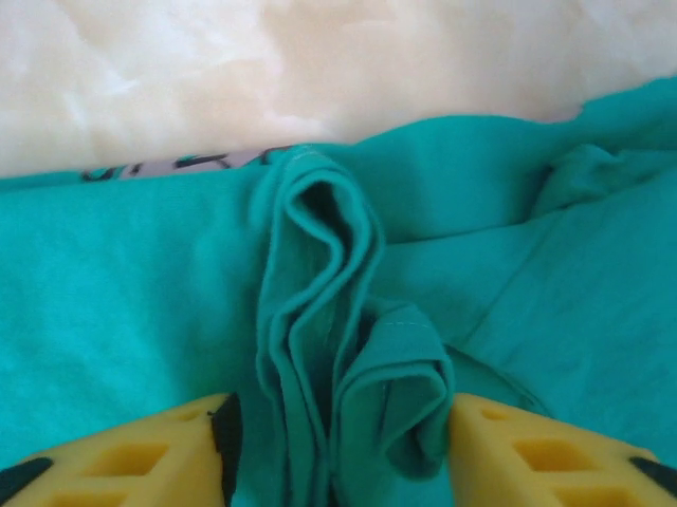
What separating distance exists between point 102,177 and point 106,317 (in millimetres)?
35

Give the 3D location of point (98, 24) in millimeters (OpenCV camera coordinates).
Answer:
(-58, -57, 100)

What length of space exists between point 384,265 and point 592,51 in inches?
4.21

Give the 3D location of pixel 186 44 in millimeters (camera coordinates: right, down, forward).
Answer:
(-39, -55, 106)

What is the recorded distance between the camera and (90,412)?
9.8cm

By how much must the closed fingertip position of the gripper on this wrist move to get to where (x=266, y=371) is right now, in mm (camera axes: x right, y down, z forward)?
(-17, -9, 3)

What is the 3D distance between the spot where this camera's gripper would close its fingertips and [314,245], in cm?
3.9

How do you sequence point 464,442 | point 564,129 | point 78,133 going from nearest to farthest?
point 464,442 → point 78,133 → point 564,129

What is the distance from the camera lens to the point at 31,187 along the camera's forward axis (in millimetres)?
99

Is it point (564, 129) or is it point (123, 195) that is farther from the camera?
point (564, 129)

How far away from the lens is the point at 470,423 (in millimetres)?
76

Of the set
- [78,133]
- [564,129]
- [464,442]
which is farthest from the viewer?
[564,129]

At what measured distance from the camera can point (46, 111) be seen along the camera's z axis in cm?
10.0

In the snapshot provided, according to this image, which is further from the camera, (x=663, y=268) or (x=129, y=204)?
(x=663, y=268)

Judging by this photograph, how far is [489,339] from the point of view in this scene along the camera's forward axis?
0.11 meters

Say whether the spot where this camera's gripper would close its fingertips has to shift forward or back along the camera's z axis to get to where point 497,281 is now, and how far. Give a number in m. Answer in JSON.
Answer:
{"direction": "forward", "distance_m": 0.020}

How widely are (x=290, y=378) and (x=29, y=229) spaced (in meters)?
0.07

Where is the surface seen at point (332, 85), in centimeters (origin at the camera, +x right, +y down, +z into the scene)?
(-0.2, -4.9, 11.7)

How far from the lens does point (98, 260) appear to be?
0.10 meters

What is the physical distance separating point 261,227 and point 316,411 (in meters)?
0.04

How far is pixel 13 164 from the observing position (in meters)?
0.10

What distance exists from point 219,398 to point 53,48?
3.60 inches

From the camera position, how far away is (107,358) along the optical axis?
97mm

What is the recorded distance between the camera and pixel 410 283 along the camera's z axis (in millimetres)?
112

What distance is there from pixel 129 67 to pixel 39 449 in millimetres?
95

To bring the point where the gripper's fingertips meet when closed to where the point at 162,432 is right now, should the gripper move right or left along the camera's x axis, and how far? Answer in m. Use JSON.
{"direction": "left", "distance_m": 0.032}
